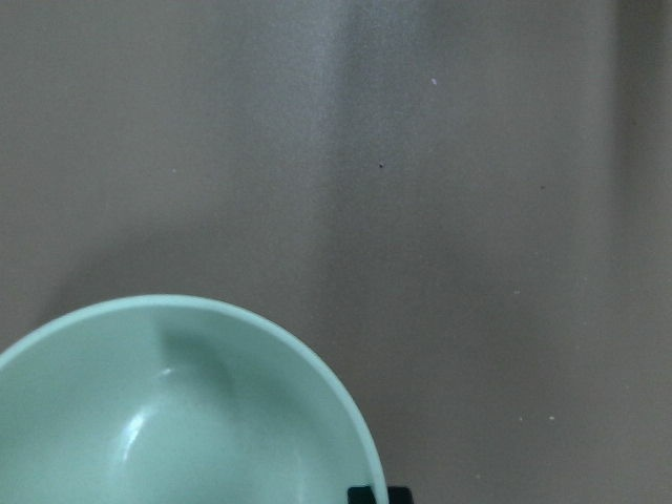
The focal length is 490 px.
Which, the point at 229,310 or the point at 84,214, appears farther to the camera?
the point at 84,214

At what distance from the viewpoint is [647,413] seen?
0.200 meters

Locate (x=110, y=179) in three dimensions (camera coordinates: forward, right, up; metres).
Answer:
(0.199, -0.093, 0.029)

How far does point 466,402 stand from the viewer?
197 millimetres

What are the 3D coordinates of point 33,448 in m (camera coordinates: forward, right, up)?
(0.163, -0.103, -0.067)

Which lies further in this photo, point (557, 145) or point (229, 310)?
point (557, 145)

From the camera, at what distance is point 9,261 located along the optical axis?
194mm

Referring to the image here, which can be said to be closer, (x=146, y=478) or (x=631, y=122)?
(x=146, y=478)

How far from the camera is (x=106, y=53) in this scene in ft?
0.671

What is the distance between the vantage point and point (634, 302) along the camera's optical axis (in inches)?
8.04

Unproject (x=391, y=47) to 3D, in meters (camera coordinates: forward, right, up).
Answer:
(0.211, 0.023, 0.088)

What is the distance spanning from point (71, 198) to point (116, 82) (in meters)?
0.052

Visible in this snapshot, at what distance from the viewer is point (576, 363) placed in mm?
201

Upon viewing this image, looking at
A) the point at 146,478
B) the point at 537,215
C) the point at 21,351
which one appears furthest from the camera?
the point at 537,215

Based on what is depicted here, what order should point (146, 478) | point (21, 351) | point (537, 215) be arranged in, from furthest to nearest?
point (537, 215)
point (146, 478)
point (21, 351)

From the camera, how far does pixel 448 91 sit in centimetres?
21.0

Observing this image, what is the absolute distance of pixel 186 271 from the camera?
0.197 m

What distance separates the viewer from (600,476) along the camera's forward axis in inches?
7.74

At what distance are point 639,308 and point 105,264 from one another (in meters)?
0.222

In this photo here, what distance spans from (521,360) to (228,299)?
12.3 centimetres

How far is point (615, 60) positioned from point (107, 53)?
22.1cm

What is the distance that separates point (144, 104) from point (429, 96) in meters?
0.121

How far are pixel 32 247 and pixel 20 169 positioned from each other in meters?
0.033
